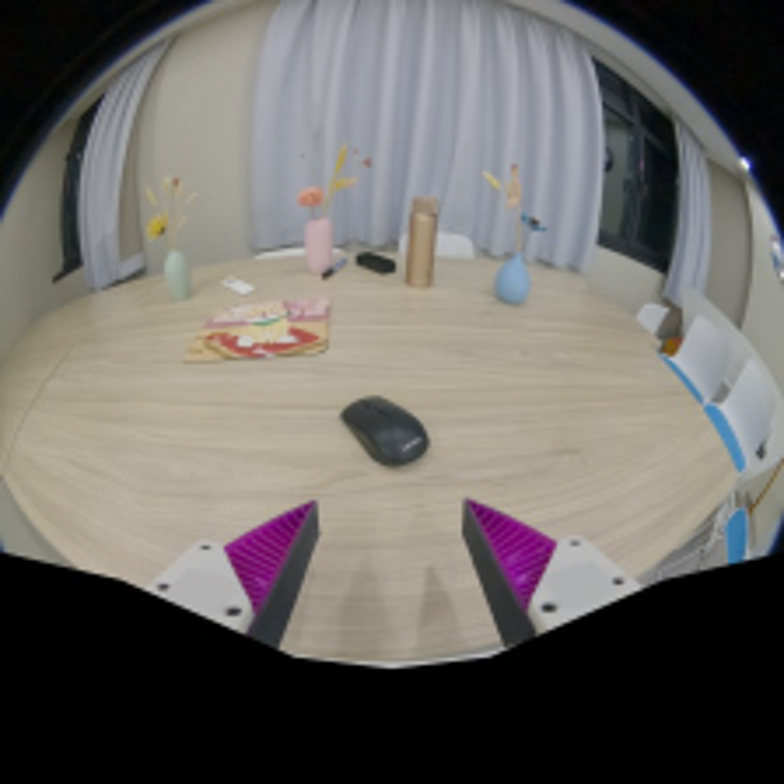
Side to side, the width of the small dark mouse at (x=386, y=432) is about 59 millimeters.
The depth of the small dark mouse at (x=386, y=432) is 308 millimeters.
